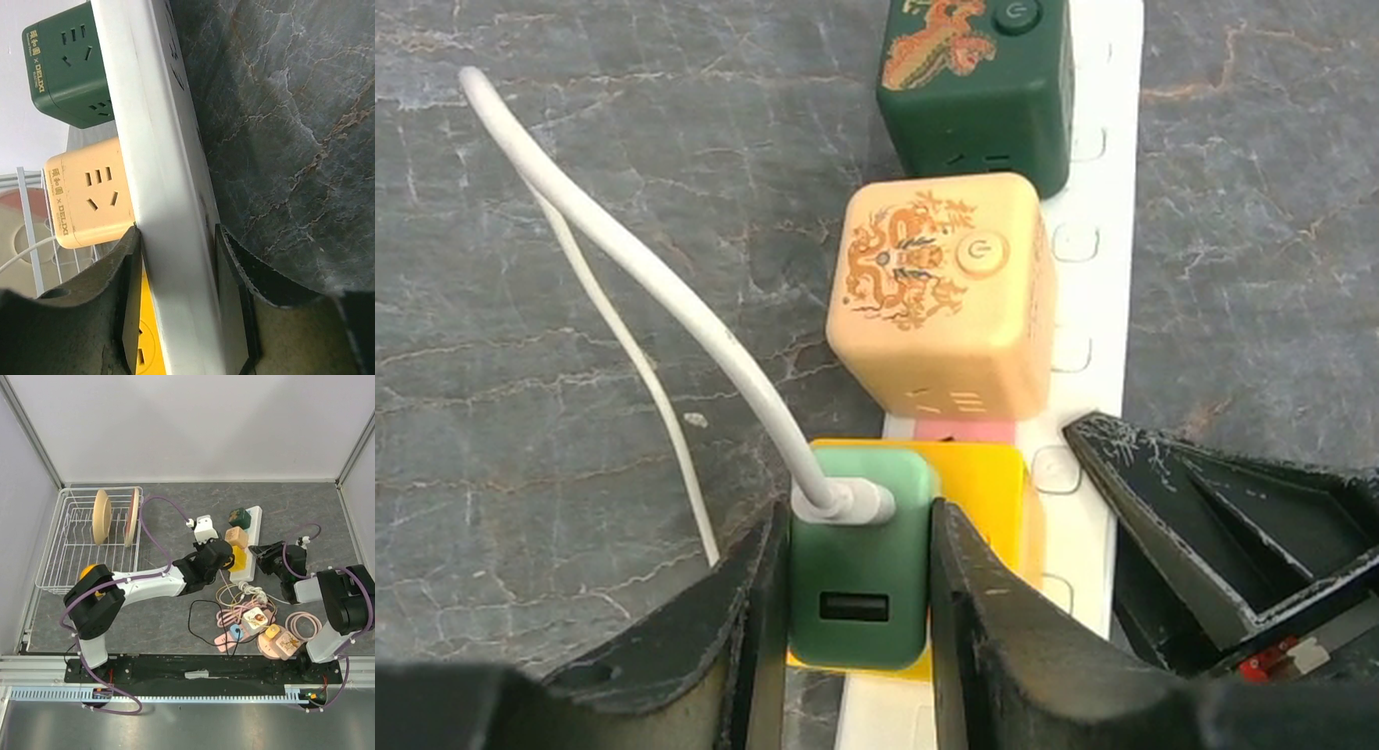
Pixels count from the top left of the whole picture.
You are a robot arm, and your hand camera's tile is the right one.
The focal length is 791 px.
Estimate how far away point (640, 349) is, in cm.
26.4
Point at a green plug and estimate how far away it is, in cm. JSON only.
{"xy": [858, 594], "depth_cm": 13.9}
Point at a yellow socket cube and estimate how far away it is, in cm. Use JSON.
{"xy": [994, 495], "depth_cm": 19.6}
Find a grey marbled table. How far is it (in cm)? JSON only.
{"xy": [402, 349], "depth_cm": 23.5}
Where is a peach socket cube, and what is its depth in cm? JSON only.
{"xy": [941, 295], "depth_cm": 21.2}
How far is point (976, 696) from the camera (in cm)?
8.4
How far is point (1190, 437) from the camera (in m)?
0.36
